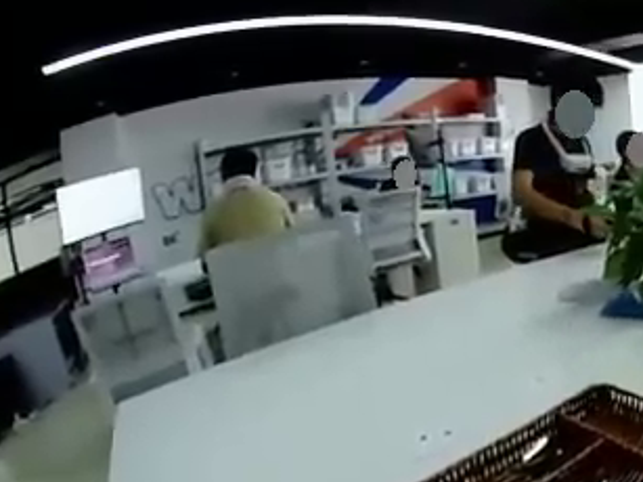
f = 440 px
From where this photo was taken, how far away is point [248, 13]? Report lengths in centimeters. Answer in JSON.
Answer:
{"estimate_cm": 377.1}
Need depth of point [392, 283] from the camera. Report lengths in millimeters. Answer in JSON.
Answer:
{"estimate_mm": 3257}
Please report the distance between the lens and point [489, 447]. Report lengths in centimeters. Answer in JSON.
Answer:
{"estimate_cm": 41.4}
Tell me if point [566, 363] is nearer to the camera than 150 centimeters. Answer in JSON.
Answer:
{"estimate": true}
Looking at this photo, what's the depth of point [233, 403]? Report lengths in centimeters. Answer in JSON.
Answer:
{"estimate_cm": 78.9}
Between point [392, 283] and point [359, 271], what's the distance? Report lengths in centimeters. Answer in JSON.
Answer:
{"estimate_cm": 198.1}
